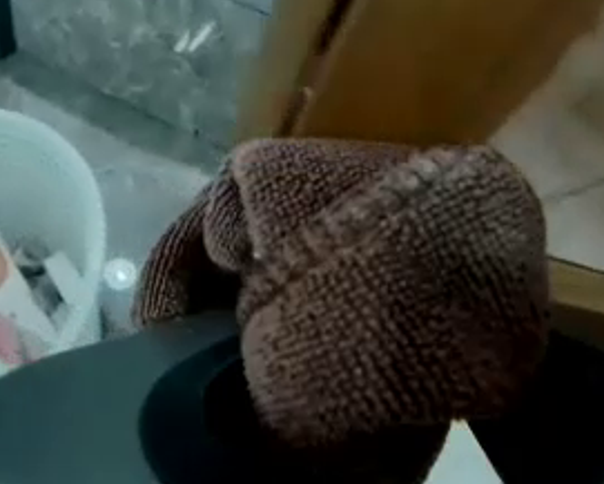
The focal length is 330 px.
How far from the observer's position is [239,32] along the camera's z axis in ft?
1.403

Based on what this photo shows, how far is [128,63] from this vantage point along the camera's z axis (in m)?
0.521

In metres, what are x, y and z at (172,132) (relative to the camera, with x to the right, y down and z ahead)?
(-0.248, -0.190, 0.611)

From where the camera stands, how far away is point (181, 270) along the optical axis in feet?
0.412

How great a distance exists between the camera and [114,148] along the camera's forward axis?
1.860ft

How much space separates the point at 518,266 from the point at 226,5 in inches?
19.33

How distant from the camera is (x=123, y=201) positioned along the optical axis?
1.773 feet

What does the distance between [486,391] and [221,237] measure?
0.279 ft

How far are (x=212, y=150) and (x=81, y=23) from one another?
0.327 meters

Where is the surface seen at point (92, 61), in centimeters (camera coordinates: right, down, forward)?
(-40.3, -29.5, 53.6)

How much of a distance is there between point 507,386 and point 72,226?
0.337 metres

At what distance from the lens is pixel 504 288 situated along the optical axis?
3.07 inches

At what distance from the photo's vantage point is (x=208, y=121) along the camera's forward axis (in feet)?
1.935

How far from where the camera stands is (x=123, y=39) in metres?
0.481

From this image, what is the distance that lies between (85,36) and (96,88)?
110 millimetres

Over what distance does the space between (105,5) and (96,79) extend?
16.6 centimetres

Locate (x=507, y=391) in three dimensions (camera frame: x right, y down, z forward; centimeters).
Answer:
(5.1, 4.3, 8.2)

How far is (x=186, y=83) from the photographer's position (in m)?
0.529

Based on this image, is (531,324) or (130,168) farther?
(130,168)
